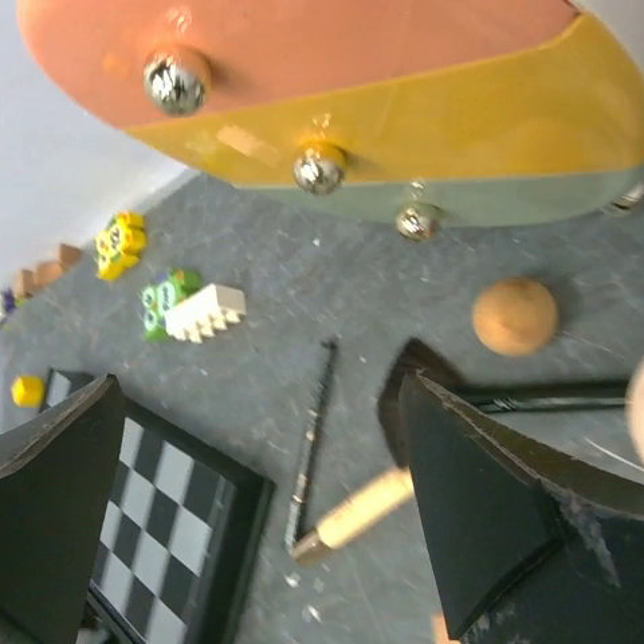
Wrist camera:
Q1. Can you tell how far the small metal knob at pixel [318, 167] is from the camera?
A1. 9.1 inches

Q2. the small metal knob at pixel [318, 167] how wide
A2. 0.8 inches

